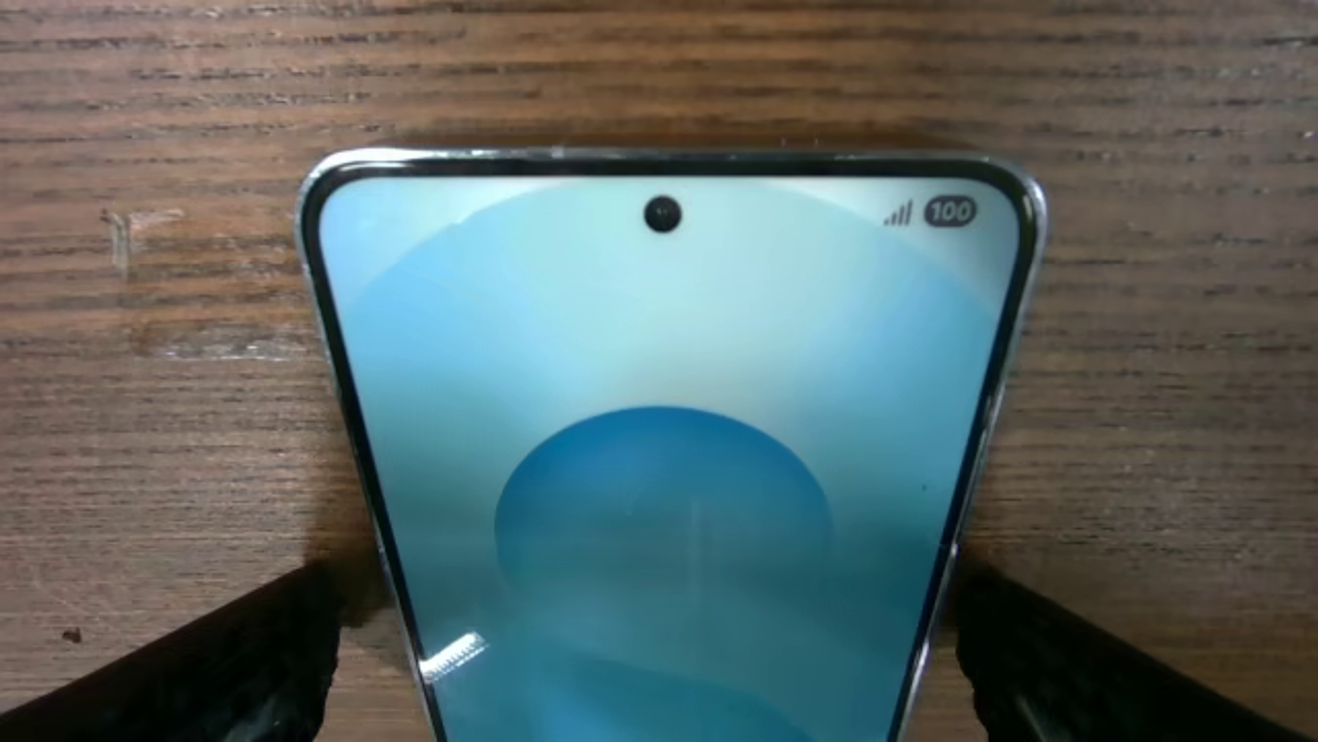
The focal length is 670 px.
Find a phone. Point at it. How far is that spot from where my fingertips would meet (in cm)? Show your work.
Where the fingertips would meet: at (653, 610), depth ≈ 9.5 cm
Phone: at (670, 343), depth ≈ 6.8 cm
Forward = object depth − fingertip depth = 6.8 − 9.5 = -2.7 cm
Right of the fingertips ≈ 0.2 cm
Down from the fingertips ≈ -3.7 cm
Distance = √(forward² + right² + down²) = √((-2.7)² + 0.2² + (-3.7)²) = 4.6 cm
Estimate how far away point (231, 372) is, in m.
0.079
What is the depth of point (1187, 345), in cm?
7.7
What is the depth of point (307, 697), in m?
0.088
